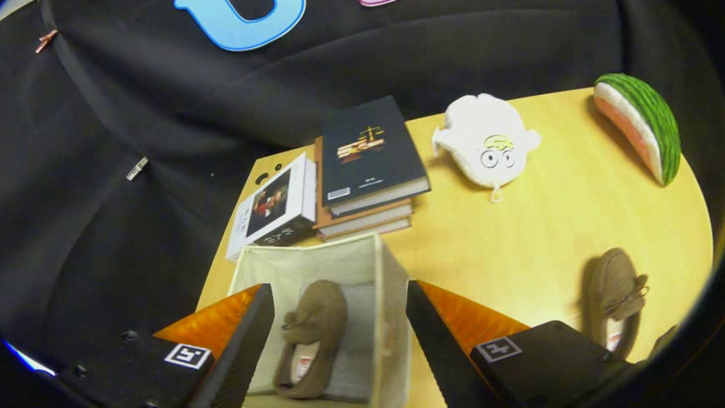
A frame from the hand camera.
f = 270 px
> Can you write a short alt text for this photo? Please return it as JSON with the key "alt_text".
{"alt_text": "A gripper above a wooden table with a shoe in an open box, another shoe, books and plush toys."}
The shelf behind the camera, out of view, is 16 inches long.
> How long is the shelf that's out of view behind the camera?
16 inches
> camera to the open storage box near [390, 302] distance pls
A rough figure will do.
25 centimetres
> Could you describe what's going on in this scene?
A gripper with orange-tinted fingers hovers over a light wooden table, near an open box holding a brown shoe. A matching shoe, a stack of books, a white plush toy and a watermelon-slice plush are also on the table. Black fabric hangs behind and around it.
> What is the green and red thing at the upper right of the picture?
It's a soft-looking toy shaped like a slice of watermelon.
